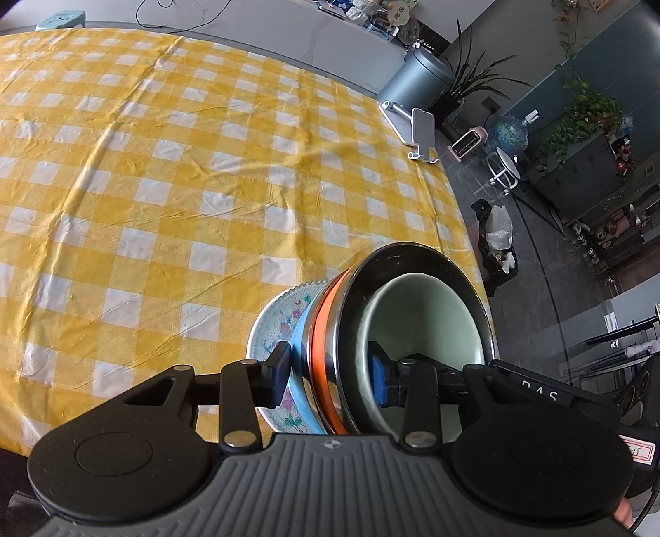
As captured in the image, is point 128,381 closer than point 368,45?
Yes

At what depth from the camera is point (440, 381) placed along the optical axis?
94mm

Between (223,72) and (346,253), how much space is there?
0.323 meters

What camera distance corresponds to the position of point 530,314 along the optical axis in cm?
138.5

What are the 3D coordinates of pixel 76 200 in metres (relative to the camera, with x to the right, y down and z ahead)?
(-0.223, -0.066, 0.196)

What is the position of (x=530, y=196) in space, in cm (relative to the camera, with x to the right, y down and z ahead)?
(180.2, -72.2, 230.0)

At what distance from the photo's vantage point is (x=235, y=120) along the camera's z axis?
1.073 feet

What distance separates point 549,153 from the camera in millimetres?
1933

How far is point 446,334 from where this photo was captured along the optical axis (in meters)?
0.179

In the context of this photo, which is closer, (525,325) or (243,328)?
(243,328)

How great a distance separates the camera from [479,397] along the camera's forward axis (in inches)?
2.96

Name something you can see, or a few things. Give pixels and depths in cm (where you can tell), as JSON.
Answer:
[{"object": "bin", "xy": [417, 74], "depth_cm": 120.2}, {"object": "phone stand", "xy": [413, 128]}, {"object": "yellow checked tablecloth", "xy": [173, 174], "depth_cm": 25.8}, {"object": "patterned glass plate", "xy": [272, 326]}]

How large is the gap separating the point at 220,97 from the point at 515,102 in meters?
2.351

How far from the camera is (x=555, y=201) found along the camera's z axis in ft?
7.817

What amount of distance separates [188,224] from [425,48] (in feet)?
5.788

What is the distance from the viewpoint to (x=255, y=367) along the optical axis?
0.105 meters

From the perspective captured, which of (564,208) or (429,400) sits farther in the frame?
(564,208)

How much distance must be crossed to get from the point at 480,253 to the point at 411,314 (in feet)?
2.661
